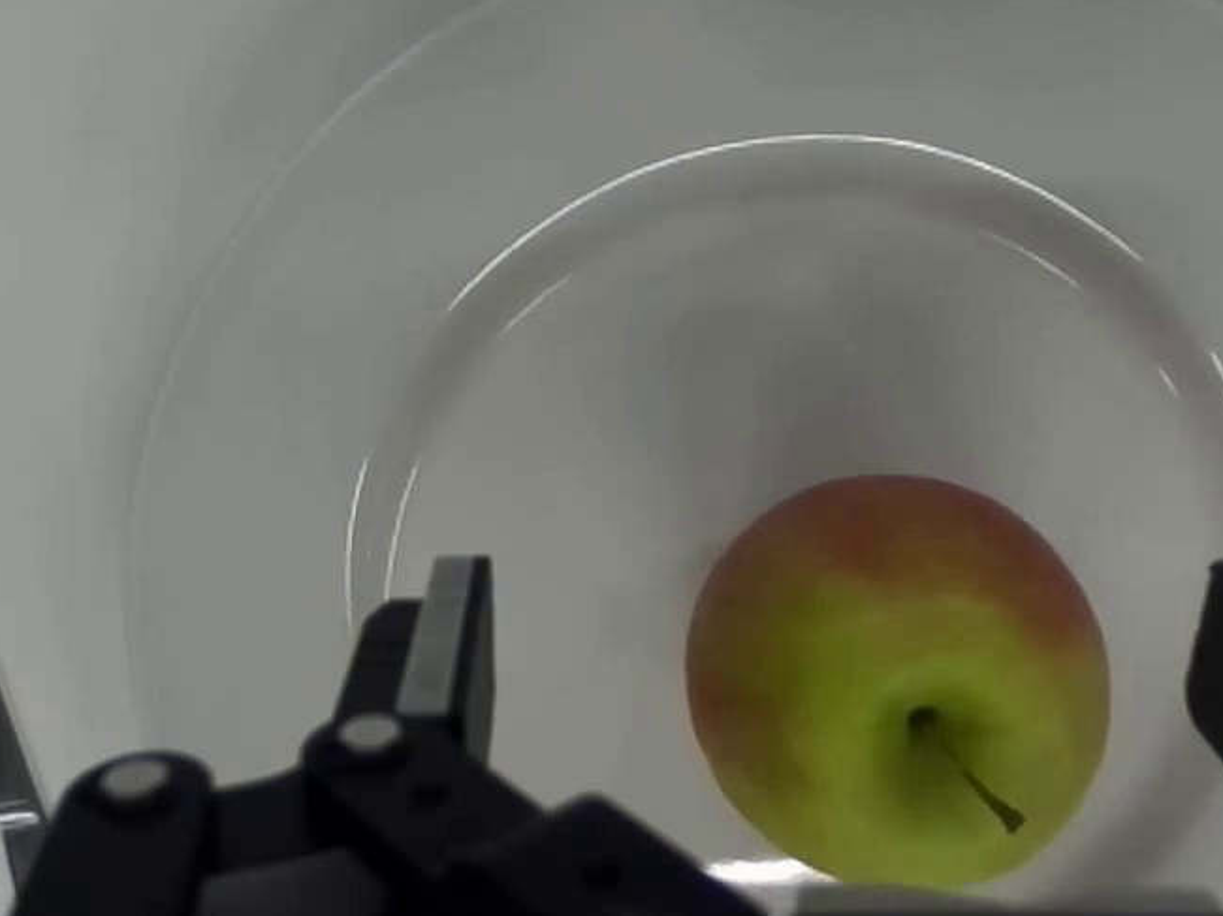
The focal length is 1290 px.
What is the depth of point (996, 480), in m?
0.249
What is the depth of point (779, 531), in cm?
20.6
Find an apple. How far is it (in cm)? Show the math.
Location: (894, 691)
Edges: (685, 683), (1109, 683)
Size in pixels = 1109 - 685 = 424 px
Actual size: about 6.4 cm
Distance = focal length * actual size / size in pixels = 1290 * 6.4 / 424 = 19.5 cm
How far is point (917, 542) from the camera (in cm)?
19.4
